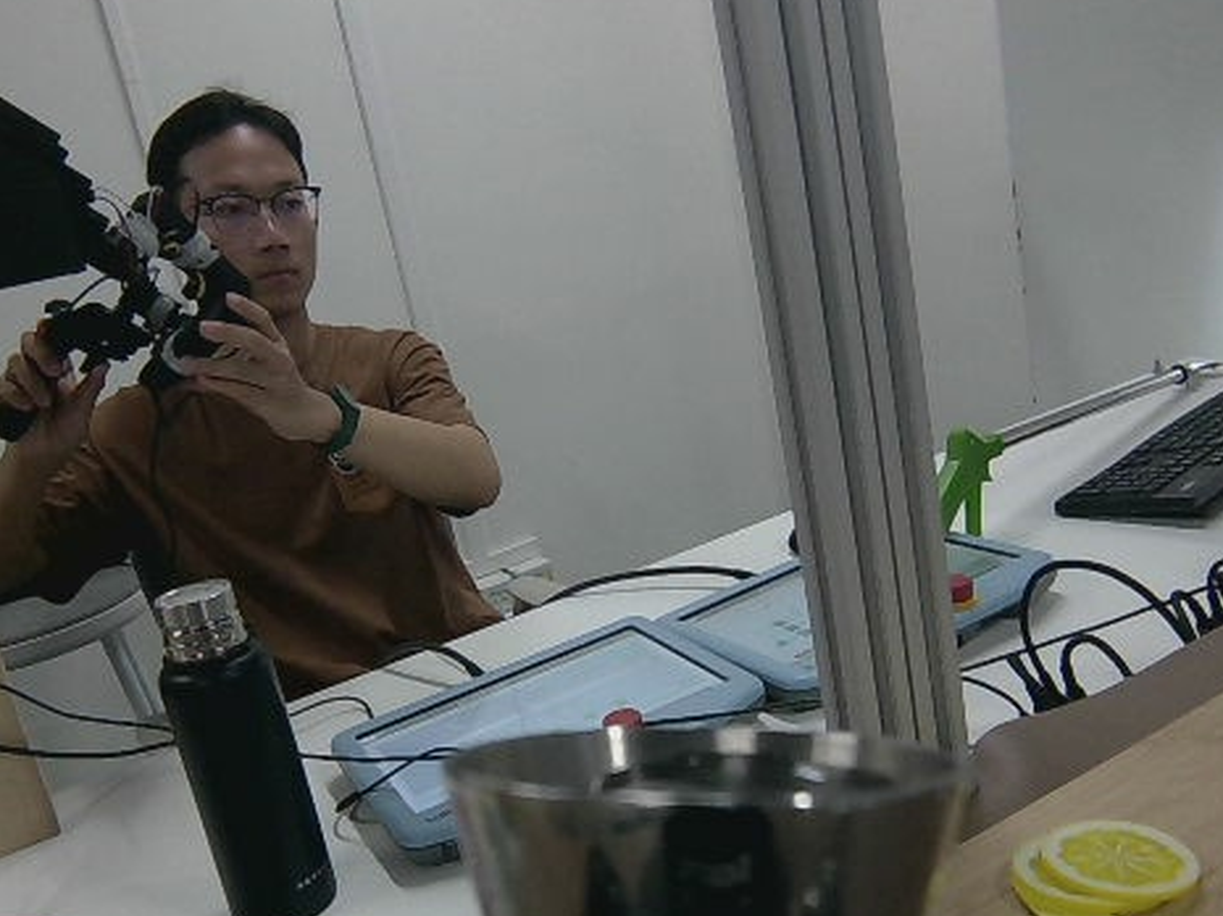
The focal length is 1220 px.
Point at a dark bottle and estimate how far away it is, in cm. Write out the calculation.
Position in the image: (219, 680)
Opposite edges: (187, 770), (293, 739)
Span in the image = √((293 − 187)² + (770 − 739)²) = 110 px
Actual span ≈ 6.6 cm
Depth = focal length × actual span / span in the image = 1220 × 6.6 / 110 = 73.2 cm
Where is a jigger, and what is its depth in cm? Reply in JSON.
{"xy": [703, 896], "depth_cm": 19.0}
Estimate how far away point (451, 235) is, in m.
2.456
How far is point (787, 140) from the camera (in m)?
0.485
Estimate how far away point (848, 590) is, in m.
0.534
